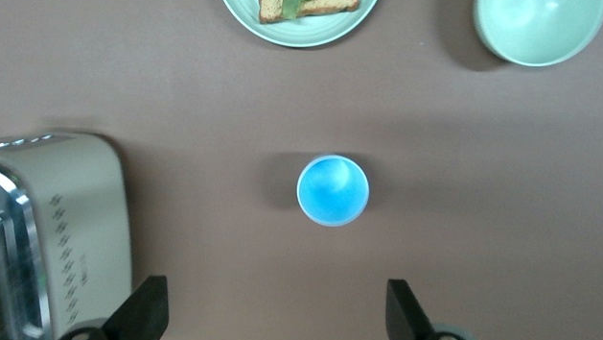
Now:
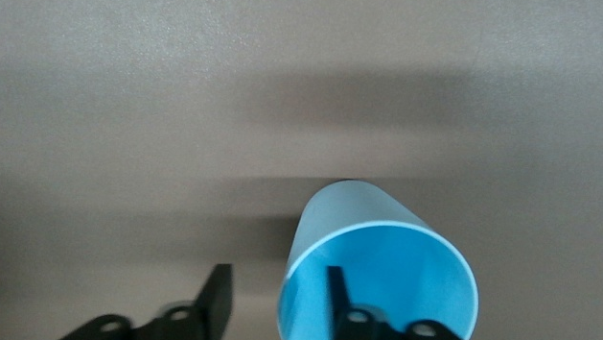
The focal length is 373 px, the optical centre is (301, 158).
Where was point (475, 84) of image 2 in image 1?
[380, 109]
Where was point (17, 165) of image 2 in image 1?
[179, 146]
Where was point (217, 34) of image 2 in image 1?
[269, 89]
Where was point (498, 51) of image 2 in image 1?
[390, 96]
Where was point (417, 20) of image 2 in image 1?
[354, 83]
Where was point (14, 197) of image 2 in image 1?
[176, 161]
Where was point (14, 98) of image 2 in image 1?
[182, 116]
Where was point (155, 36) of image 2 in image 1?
[243, 91]
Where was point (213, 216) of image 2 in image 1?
[265, 170]
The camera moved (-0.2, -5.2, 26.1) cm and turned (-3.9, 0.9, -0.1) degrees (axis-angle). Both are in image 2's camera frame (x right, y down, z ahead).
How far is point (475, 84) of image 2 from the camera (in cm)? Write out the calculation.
Same point in image 1: (380, 109)
Lens distortion: small
Corrected for the turn = (380, 109) rotated by (3.9, -0.9, 0.1) degrees = (375, 83)
Parallax in x = 375 - 475 = -100 px
Pixels from centre = 375 - 301 = 74 px
Depth = (focal length × move right - pixels from centre × move ahead) / parallax = (373 × (-0.2) - 74 × 26.1) / (-100) = (-74.6 - 1931.4) / (-100) = -2006 / (-100) = 20.1 cm
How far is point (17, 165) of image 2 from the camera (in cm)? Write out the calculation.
Same point in image 1: (179, 146)
Lens distortion: small
Corrected for the turn = (179, 146) rotated by (3.9, -0.9, 0.1) degrees = (172, 120)
Parallax in x = 172 - 17 = 155 px
Pixels from centre = 172 - 301 = -129 px
Depth = (focal length × move right - pixels from centre × move ahead) / parallax = (373 × (-0.2) - (-129) × 26.1) / 155 = (-74.6 - (-3366.9)) / 155 = 3292.3 / 155 = 21.2 cm
